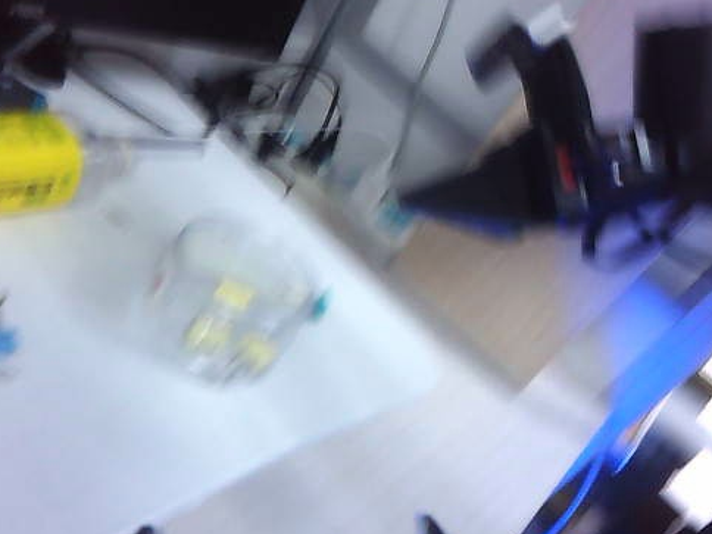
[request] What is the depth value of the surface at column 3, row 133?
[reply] 41.4 cm
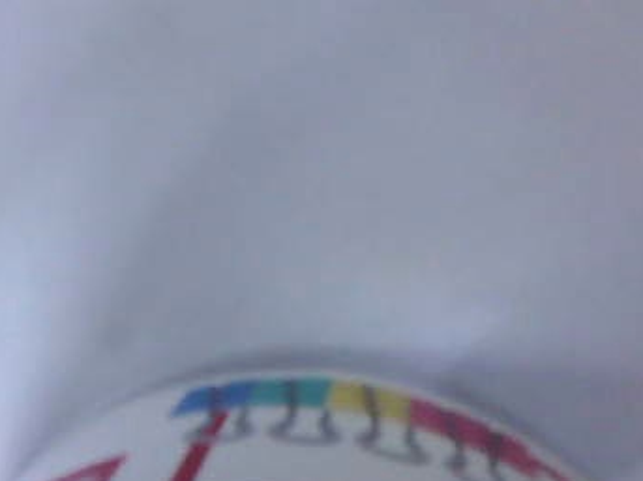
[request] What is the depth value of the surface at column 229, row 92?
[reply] 10.5 cm
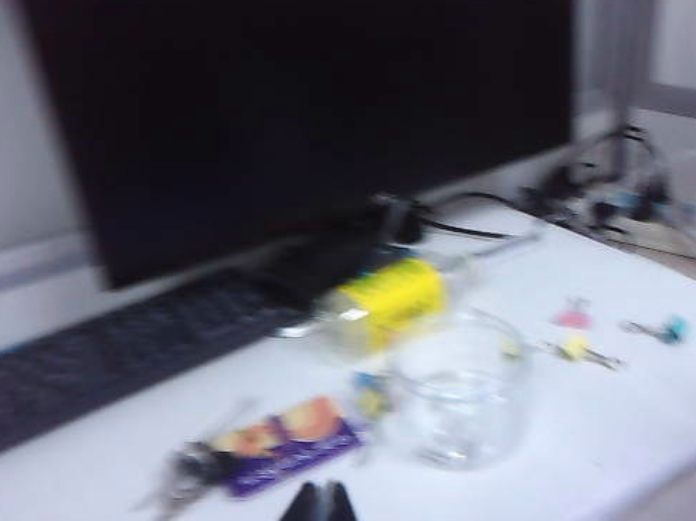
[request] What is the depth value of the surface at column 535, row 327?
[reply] 57.3 cm
